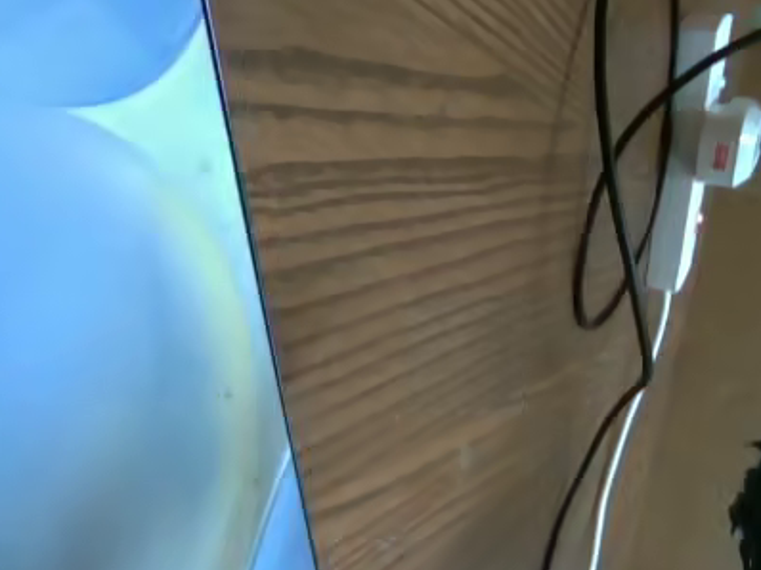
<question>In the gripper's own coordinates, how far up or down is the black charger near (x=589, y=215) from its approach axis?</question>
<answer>Down by 3.8 cm</answer>
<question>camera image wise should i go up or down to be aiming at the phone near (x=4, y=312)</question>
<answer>Up</answer>
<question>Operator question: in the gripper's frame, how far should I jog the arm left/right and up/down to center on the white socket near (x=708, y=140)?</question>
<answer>Right by 20.1 cm; down by 3.0 cm</answer>
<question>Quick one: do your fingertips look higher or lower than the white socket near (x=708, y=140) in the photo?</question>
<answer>Lower</answer>
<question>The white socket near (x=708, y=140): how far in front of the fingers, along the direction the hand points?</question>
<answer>Approx. 33.7 cm</answer>
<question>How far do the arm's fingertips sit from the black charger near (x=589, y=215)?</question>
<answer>Approx. 24.1 cm</answer>
